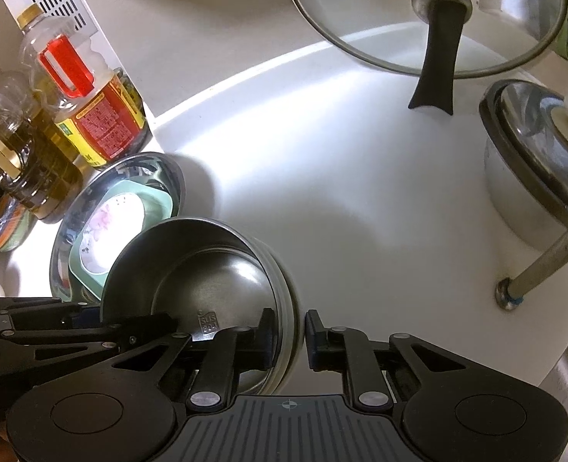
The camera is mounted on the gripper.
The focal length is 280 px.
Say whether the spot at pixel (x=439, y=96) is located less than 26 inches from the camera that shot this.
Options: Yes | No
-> Yes
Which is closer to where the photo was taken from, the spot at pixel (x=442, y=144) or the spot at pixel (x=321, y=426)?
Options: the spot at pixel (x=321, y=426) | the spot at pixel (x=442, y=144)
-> the spot at pixel (x=321, y=426)
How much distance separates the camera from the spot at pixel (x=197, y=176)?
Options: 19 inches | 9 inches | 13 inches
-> 13 inches
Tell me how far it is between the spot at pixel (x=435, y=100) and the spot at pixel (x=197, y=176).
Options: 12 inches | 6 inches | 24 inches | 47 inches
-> 12 inches
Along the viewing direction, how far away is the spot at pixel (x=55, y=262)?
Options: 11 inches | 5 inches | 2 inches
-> 11 inches
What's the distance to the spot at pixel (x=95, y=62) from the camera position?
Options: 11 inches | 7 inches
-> 11 inches
